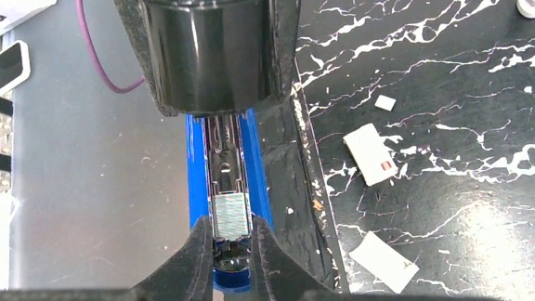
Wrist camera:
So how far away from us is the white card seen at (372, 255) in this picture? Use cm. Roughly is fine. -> Roughly 35 cm from the viewpoint.
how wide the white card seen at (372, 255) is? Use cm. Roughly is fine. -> Somewhere near 3 cm.
